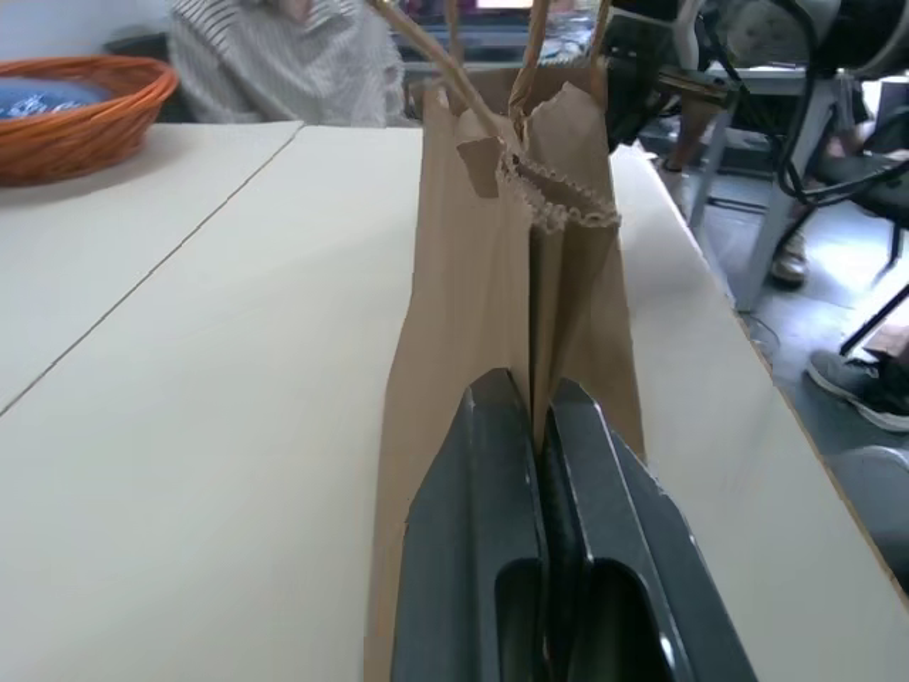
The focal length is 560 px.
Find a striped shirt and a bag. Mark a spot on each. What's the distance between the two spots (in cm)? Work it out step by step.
Striped shirt: at (250, 64), depth ≈ 88.3 cm
Bag: at (519, 181), depth ≈ 8.5 cm
Offset across the image ≈ 52.9 cm
Depth offset = 88.3 - 8.5 = 79.8 cm
Distance = sqrt(offset across the image^2 + depth offset^2) = sqrt(52.9^2 + 79.8^2) = 95.7 cm
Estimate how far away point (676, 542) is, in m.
0.061
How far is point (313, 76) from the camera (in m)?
0.925
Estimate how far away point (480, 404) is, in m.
0.072
